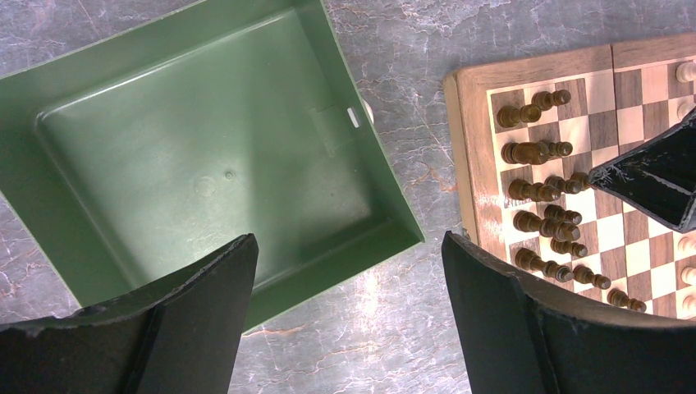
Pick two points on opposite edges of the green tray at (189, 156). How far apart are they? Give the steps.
True size ≈ 19.3 cm
Opposite edges: (37, 241), (363, 102)
Size in pixels = √((363 - 37)² + (241 - 102)²) = 354 px
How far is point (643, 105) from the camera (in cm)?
30.6
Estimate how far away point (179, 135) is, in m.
0.248
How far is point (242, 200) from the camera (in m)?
0.262
